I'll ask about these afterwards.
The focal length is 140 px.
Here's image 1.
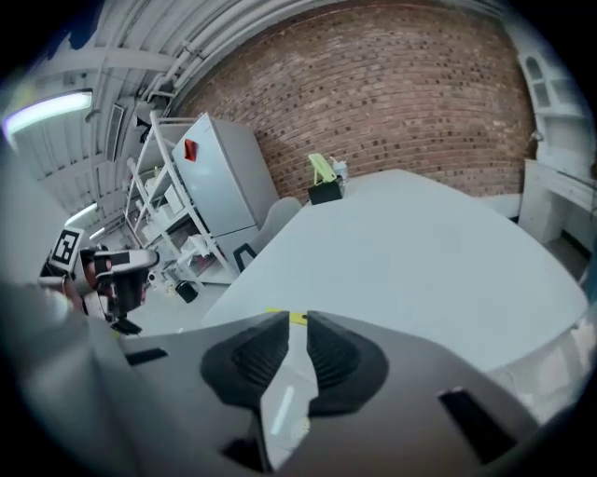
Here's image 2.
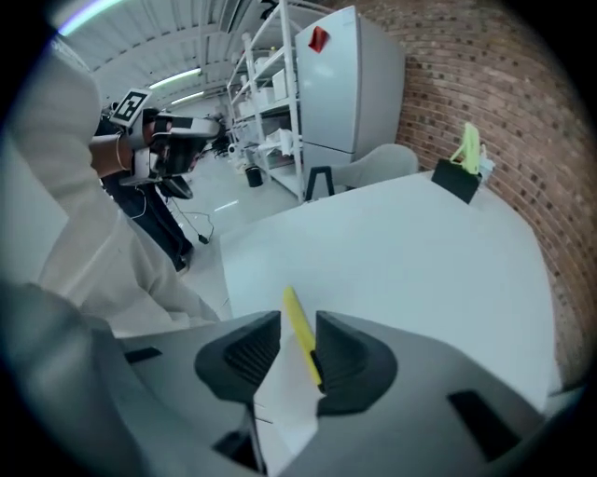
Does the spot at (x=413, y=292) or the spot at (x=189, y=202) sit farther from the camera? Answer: The spot at (x=189, y=202).
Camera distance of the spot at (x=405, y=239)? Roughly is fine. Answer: 18 centimetres.
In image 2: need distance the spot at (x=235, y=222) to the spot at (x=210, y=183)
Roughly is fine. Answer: 165 centimetres.
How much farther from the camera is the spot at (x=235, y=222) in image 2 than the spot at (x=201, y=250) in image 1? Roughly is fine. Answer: 31 centimetres.
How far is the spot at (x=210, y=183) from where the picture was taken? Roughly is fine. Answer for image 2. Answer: 239 centimetres.
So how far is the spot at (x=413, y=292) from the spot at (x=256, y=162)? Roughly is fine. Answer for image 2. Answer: 269 centimetres.
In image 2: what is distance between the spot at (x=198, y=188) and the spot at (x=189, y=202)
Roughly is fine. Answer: 54 centimetres.
